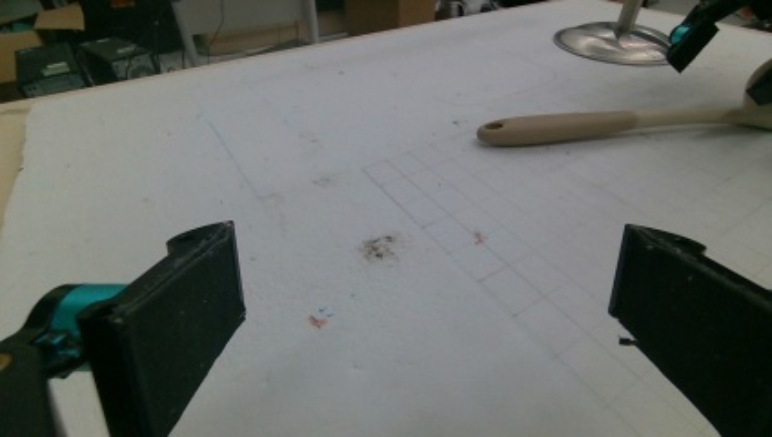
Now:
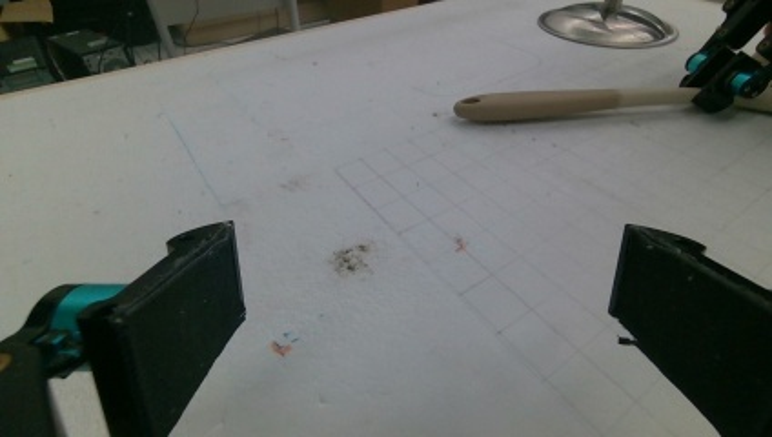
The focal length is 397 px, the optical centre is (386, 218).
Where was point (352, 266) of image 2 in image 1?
[380, 254]
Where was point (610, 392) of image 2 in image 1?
[615, 369]
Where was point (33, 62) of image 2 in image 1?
[66, 67]
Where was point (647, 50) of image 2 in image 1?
[659, 67]
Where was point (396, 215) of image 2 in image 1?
[419, 211]
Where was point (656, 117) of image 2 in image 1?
[665, 130]
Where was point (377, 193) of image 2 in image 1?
[402, 191]
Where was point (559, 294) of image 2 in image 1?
[570, 284]
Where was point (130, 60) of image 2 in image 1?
[155, 68]
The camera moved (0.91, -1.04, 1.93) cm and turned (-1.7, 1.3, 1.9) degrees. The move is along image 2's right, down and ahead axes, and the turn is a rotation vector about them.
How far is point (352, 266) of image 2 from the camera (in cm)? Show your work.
Match in image 1: (380, 254)
Lens distortion: small
Without the rotation = (380, 254) rotated by (1.7, -1.3, -1.9) degrees = (372, 242)
Disparity in y = 242 − 266 = -24 px
Pixels from centre = 242 − 218 = 24 px
Depth = (focal length × move down − pixels from centre × move ahead) ÷ disparity = (397 × (-1.04) − 24 × 1.93) ÷ (-24) = (-412.88 − 46.32) ÷ (-24) = -459.2 ÷ (-24) = 19.1 cm
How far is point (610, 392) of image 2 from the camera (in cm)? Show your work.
Match in image 1: (615, 369)
Lens distortion: small
Without the rotation = (615, 369) rotated by (1.7, -1.3, -1.9) degrees = (605, 347)
Disparity in y = 347 − 392 = -45 px
Pixels from centre = 347 − 218 = 129 px
Depth = (focal length × move down − pixels from centre × move ahead) ÷ disparity = (397 × (-1.04) − 129 × 1.93) ÷ (-45) = (-412.88 − 248.97) ÷ (-45) = -661.85 ÷ (-45) = 14.7 cm
